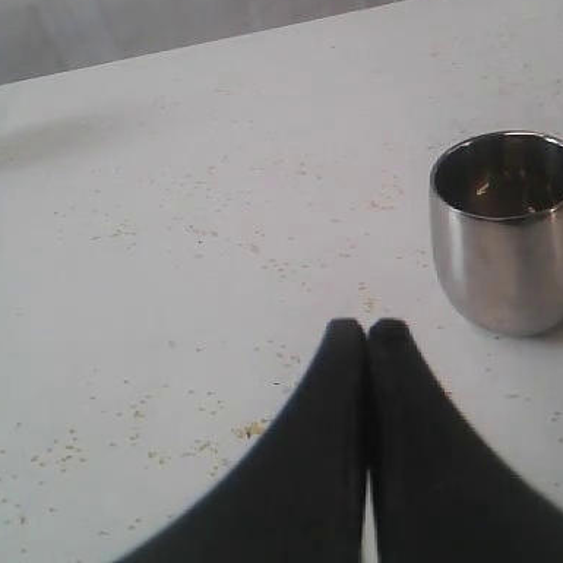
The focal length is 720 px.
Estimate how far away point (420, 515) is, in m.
0.066
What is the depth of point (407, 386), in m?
0.092
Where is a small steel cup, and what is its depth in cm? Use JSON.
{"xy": [496, 277], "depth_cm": 29.7}
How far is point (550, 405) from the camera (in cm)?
28.9
